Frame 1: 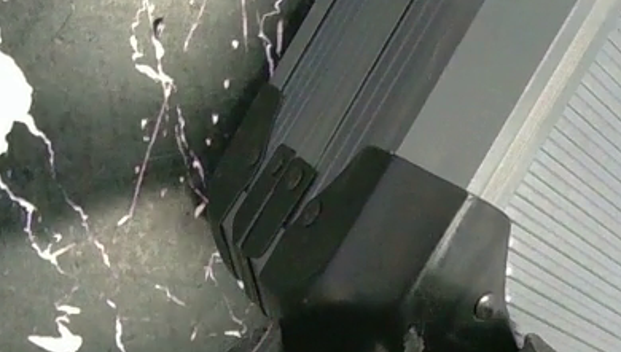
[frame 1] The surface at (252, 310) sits twenty-three centimetres from the camera.
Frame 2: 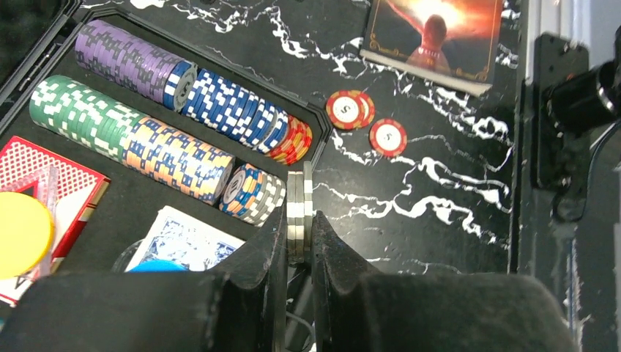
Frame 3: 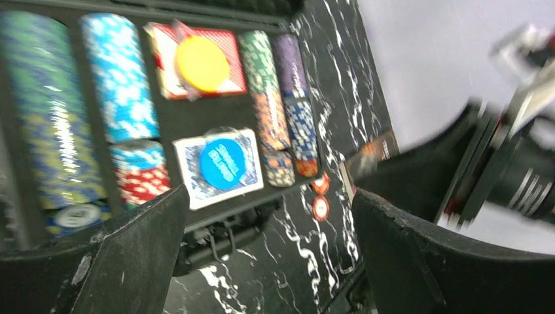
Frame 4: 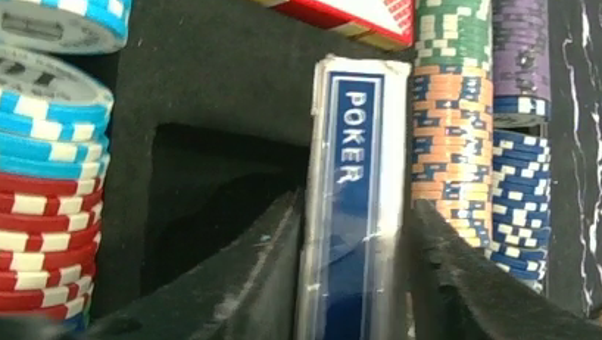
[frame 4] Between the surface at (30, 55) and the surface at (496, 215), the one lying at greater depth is the surface at (496, 215).
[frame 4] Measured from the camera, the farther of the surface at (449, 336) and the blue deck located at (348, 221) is the blue deck located at (348, 221).
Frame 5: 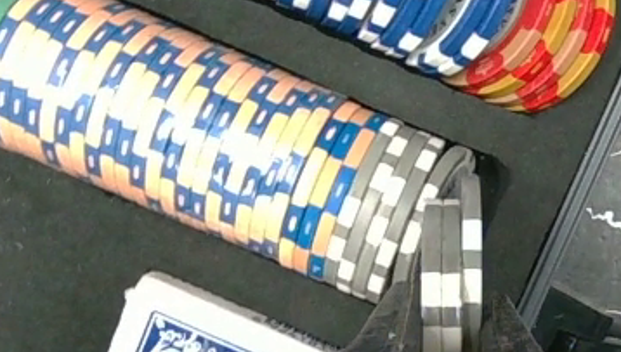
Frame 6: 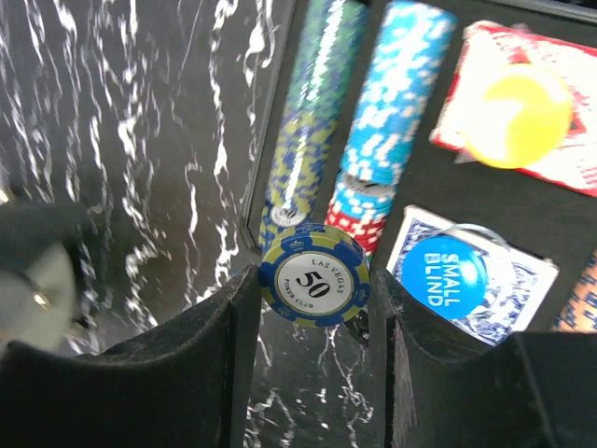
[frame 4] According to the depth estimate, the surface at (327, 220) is thirteen centimetres from the camera.
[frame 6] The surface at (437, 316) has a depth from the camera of nine centimetres.
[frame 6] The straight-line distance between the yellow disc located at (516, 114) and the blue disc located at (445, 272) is nine centimetres.
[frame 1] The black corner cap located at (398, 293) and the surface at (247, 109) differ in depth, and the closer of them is the black corner cap located at (398, 293).
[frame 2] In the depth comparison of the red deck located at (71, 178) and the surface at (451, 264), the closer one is the red deck located at (71, 178).
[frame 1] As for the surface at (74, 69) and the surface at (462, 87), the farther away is the surface at (74, 69).
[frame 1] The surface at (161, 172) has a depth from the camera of twenty-one centimetres.
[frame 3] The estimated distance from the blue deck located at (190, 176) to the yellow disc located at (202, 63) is eleven centimetres.
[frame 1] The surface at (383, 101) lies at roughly fifteen centimetres from the camera.
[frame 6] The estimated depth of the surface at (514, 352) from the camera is three centimetres.
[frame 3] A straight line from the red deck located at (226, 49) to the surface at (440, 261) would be twenty-nine centimetres long.
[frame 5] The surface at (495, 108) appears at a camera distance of sixteen centimetres.
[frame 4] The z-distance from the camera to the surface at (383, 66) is fourteen centimetres.
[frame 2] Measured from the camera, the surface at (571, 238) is thirty-four centimetres away.
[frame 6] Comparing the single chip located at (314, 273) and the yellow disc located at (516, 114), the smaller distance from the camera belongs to the single chip.
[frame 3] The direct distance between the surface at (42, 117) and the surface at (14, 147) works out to three centimetres.
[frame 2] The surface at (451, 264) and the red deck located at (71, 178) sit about thirty-two centimetres from each other.
